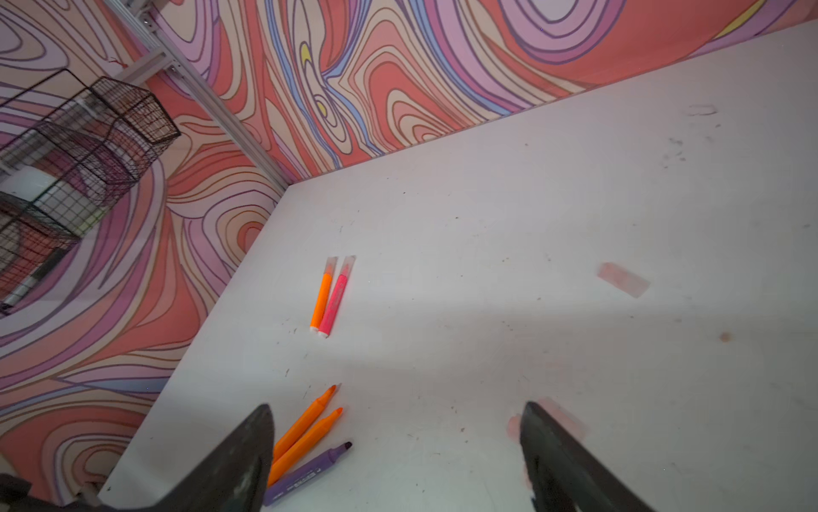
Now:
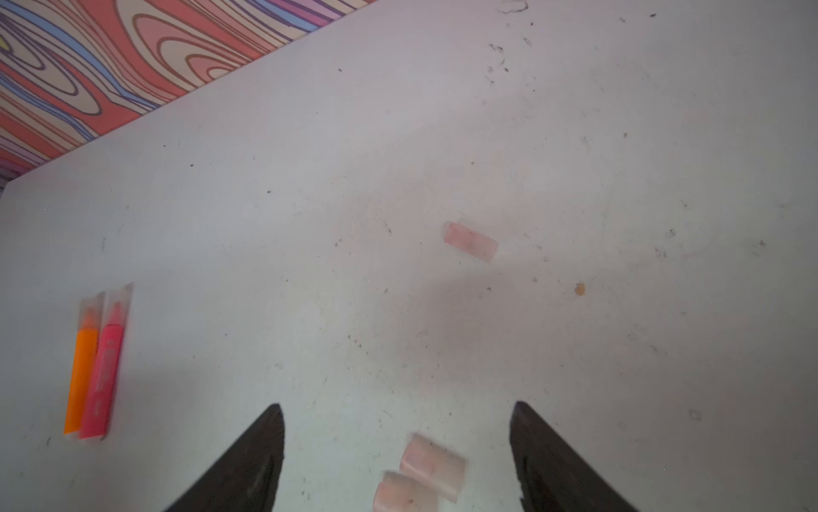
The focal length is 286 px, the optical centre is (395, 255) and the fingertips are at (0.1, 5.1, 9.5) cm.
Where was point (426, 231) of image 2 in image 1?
[581, 265]
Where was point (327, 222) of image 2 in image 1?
[498, 245]
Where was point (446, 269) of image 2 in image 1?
[595, 294]
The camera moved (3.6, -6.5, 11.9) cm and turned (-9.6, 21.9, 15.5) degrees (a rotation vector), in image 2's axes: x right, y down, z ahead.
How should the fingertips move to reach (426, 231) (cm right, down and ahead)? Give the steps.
Same point in image 1: (581, 265)
Lens distortion: small, but non-square pixels can throw off triangulation
Depth ≈ 23.9 cm
Right of the camera ≈ 2.6 cm
Down from the camera ≈ -1.8 cm
From the fingertips = (right, down, depth) - fingertips = (2.6, -1.8, 23.9) - (0.1, 5.1, 9.5) = (2.5, -6.9, 14.4) cm
If I closed now, would that point be between the fingertips? no
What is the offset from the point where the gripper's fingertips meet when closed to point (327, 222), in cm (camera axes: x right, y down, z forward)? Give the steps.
Same point in image 1: (498, 245)
Lens distortion: small
With the camera's turn undone = (498, 245) rotated by (9.6, -21.9, -15.5) degrees = (374, 186)
Disparity in x = 374 - 327 = 47 px
Pixels from centre = 374 - 395 = -21 px
Depth = (focal length × move right - pixels from centre × move ahead) / disparity = (286 × 3.6 - (-21) × 11.9) / 47 = (1029.6 - (-249.9)) / 47 = 1279.5 / 47 = 27.2 cm
Right of the camera ≈ -6.4 cm
Down from the camera ≈ -2.9 cm
From the fingertips = (right, down, depth) - fingertips = (-6.4, -2.9, 27.2) - (0.1, 5.1, 9.5) = (-6.5, -8.0, 17.7) cm
If I closed now, would that point be between the fingertips? no
